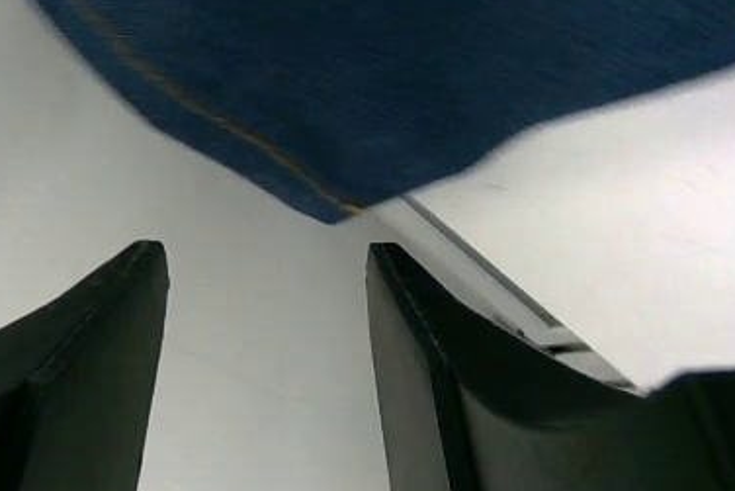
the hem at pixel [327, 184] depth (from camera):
6.9 inches
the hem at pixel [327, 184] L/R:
right
